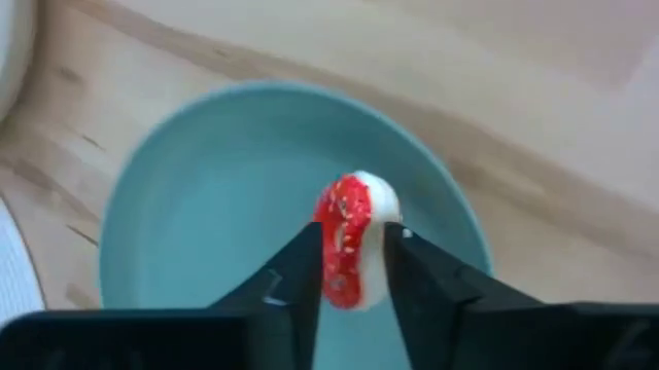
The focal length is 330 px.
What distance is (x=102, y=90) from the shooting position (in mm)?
184

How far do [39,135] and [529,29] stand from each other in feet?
0.860

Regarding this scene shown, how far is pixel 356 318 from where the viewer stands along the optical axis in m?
0.149

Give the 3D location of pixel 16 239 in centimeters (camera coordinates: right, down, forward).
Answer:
(-19.5, 3.6, 20.8)

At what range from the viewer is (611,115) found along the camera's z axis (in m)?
0.121

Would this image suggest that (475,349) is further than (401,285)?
No

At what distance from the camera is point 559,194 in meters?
0.128

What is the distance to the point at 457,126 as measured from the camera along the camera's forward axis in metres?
0.136

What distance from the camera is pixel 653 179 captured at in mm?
119

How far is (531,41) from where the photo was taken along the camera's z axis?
4.98 inches

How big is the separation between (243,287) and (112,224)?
13.8 centimetres

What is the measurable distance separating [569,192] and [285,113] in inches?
4.60

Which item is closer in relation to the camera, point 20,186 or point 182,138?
point 182,138

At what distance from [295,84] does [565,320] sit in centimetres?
13.7

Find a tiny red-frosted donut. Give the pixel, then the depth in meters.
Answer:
(348, 242), 0.104 meters

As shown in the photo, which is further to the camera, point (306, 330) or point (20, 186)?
point (20, 186)

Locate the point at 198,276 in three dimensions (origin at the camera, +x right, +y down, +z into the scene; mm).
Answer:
(-66, 48, 170)

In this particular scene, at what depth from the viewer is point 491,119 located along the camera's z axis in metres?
0.132
